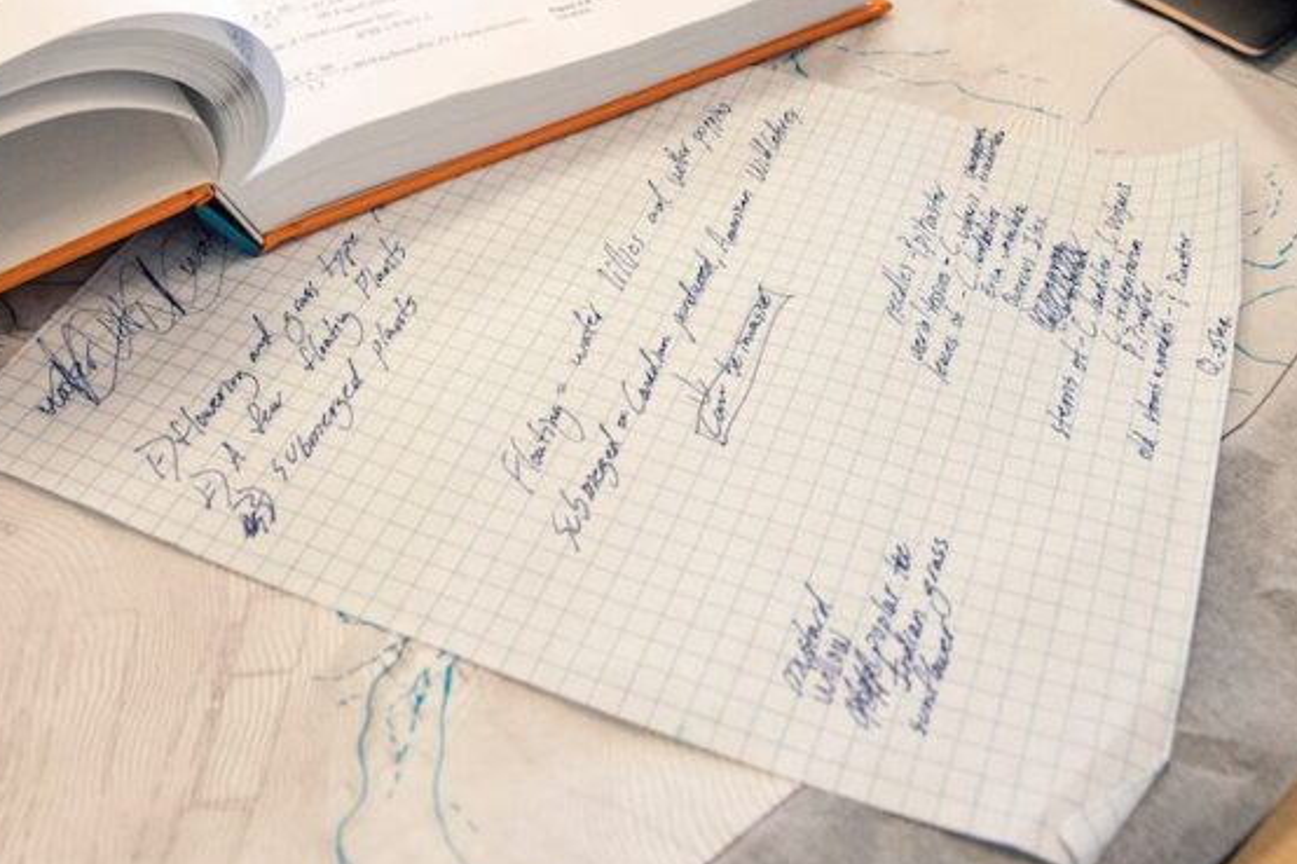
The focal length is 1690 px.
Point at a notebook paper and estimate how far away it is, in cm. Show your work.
Location: (712, 434)
Endpoints: (3, 378), (1202, 483)
Size in the image = √((1202 - 3)² + (483 - 378)²) = 1204 px
True size ≈ 25.2 cm
Depth = focal length × true size / size in the image = 1690 × 25.2 / 1204 = 35.4 cm
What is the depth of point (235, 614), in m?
0.325
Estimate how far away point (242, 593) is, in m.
0.328
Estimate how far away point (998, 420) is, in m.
0.355
